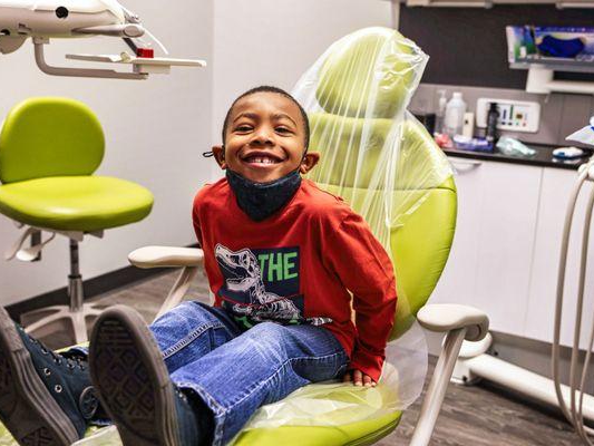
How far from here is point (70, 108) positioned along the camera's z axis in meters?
2.71

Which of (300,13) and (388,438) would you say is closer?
(388,438)

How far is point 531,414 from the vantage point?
2.36m

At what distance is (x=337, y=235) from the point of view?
135 cm

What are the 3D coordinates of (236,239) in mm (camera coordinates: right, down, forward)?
(-122, 33, 1422)

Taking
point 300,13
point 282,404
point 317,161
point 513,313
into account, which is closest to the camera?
point 282,404

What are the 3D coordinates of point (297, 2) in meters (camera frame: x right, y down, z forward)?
(0.00, -1.06, 3.37)

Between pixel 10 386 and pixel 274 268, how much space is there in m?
0.53

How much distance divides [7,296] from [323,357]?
75.9 inches

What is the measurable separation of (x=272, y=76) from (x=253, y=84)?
0.12 m

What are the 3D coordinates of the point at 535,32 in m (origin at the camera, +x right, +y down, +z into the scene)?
(0.92, -0.73, 2.68)

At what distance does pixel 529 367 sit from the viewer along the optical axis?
2699mm

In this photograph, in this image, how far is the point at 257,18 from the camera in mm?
3500

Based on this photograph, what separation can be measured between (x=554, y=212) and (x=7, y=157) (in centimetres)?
197

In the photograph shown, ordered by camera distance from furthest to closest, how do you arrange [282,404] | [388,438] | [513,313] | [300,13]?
[300,13], [513,313], [388,438], [282,404]

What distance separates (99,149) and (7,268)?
1.96 feet

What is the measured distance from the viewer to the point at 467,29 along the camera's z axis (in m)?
2.96

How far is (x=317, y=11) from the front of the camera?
131 inches

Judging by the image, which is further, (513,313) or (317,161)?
(513,313)

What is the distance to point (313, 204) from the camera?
1379mm

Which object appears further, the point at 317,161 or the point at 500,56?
the point at 500,56

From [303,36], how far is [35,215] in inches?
64.5

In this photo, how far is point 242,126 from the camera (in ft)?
4.58
